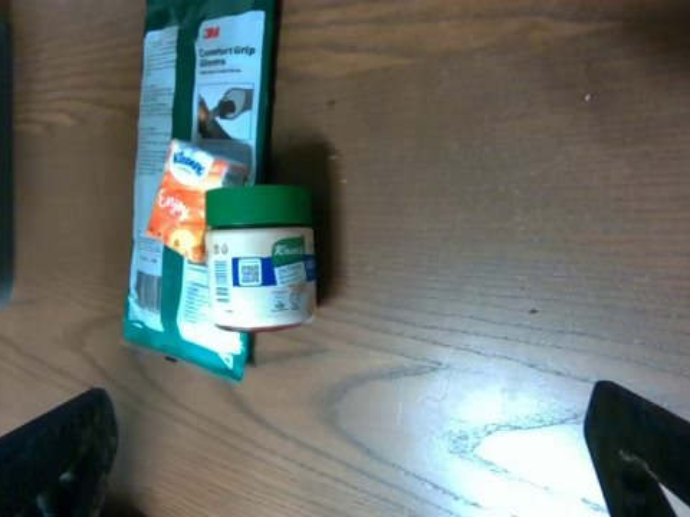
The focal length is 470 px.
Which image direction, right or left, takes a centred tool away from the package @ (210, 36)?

Right.

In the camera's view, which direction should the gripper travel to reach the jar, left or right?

Left.

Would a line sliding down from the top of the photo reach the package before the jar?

Yes.

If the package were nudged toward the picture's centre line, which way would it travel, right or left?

Right.

